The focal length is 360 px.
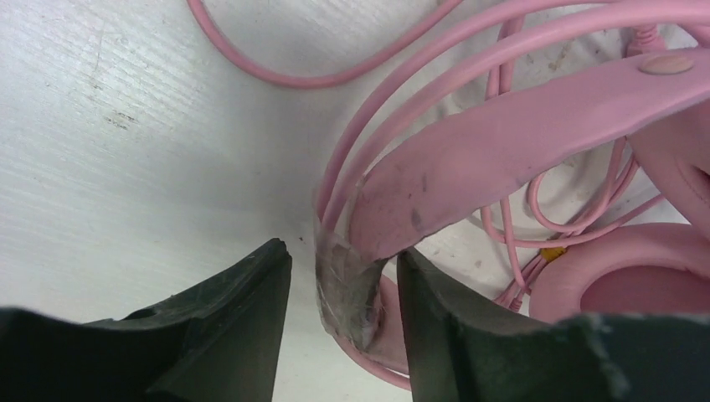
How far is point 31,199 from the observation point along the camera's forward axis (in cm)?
13.7

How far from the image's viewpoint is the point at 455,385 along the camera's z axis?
0.201ft

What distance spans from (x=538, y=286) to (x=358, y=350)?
0.130m

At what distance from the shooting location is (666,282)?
0.181 m

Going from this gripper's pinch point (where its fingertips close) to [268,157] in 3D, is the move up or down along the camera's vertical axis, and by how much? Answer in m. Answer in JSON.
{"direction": "up", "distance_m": 0.037}

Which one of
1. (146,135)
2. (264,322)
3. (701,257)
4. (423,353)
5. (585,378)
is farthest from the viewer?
(701,257)

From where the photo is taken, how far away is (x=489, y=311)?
77 millimetres

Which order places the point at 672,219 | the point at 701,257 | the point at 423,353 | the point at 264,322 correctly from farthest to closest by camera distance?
the point at 672,219 > the point at 701,257 > the point at 264,322 > the point at 423,353

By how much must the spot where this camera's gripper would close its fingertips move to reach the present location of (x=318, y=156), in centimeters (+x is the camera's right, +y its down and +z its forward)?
(-1.0, -3.8, 0.5)

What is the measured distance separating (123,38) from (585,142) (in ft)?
0.461

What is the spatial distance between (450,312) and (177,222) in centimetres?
12.6

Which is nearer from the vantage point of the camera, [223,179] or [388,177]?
[388,177]

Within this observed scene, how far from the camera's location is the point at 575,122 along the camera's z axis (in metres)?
0.085

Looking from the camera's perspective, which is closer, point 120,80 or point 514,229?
point 120,80

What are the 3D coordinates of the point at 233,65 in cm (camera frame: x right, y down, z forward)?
(-4.3, -5.0, 13.0)

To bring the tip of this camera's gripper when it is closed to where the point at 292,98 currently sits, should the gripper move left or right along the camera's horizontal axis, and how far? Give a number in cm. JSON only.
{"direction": "left", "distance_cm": 1.8}

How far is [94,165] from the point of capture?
5.36 inches

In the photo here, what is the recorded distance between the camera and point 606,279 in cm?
20.2

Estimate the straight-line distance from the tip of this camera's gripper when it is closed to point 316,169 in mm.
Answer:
35

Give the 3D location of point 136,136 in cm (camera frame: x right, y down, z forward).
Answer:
(-8.1, -2.6, 13.4)

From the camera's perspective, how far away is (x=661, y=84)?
0.082 meters

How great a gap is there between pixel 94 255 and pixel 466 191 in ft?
0.510

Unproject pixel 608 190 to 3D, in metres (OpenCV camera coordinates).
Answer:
(0.140, -0.008, 0.197)

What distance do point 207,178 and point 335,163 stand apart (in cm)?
5.3

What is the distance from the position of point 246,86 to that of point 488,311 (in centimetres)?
11.1

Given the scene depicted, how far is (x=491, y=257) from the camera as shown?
0.208 m

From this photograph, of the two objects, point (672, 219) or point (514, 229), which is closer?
point (514, 229)
